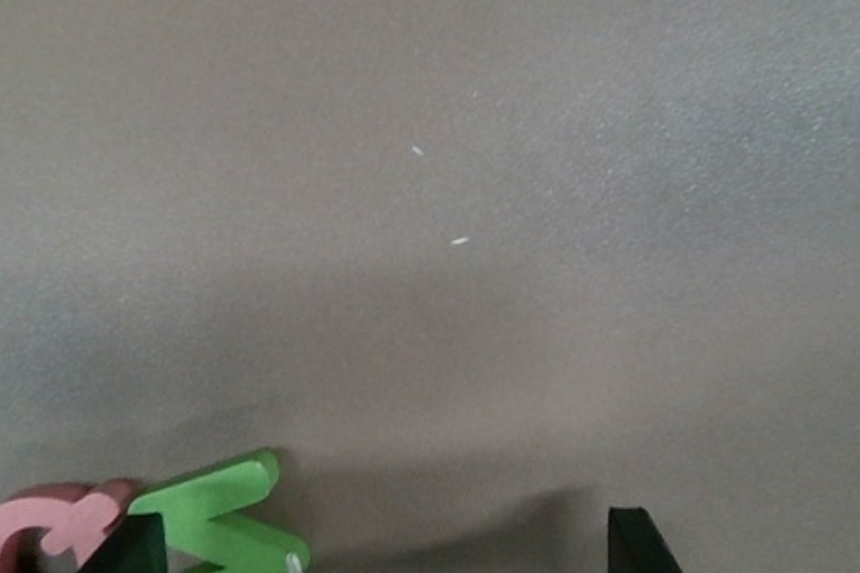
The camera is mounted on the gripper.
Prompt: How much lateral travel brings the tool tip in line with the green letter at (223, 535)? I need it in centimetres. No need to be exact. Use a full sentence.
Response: The horizontal offset in the image from the tool tip to the green letter at (223, 535) is 3 cm to the left.

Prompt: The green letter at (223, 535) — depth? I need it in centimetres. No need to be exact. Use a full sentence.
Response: Judging by eye, the green letter at (223, 535) is 16 cm from the camera.

